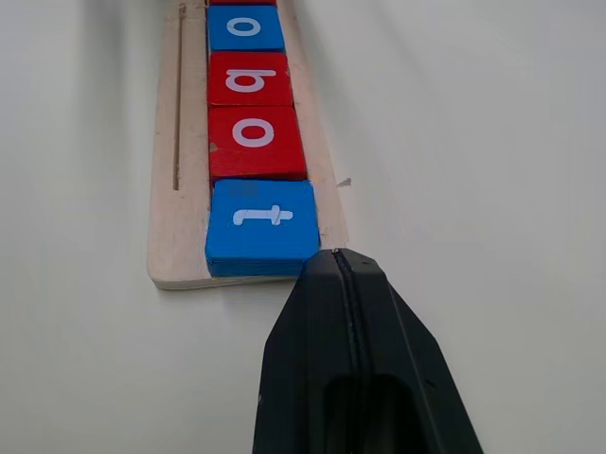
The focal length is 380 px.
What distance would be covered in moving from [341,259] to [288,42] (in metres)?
0.110

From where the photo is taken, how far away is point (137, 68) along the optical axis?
0.143m

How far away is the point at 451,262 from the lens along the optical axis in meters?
0.115

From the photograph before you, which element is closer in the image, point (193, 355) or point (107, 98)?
point (193, 355)

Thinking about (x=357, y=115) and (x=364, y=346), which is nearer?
(x=364, y=346)

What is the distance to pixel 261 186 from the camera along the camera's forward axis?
4.37 inches

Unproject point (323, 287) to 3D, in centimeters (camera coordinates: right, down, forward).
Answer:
(0.5, 1.2, 7.2)

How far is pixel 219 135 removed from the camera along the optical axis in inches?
4.59

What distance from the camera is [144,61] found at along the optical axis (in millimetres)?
144

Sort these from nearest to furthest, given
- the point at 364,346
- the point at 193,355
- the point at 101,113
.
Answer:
the point at 364,346, the point at 193,355, the point at 101,113

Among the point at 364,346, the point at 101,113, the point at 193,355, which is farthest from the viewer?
the point at 101,113

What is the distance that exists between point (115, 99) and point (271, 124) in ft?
0.200

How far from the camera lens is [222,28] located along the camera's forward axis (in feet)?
0.463

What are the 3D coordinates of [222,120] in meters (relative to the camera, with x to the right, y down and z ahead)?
(-0.024, -0.034, 0.119)

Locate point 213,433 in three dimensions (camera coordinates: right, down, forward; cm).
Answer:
(-2.0, 4.9, 8.7)

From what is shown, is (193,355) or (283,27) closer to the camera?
(193,355)

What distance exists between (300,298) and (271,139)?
6.3cm

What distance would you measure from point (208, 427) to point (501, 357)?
80 millimetres

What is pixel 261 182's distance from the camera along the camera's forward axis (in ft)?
0.368

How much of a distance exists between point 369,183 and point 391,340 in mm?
72

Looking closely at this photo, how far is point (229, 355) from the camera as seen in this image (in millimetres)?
95

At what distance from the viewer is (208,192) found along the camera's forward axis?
4.46 inches
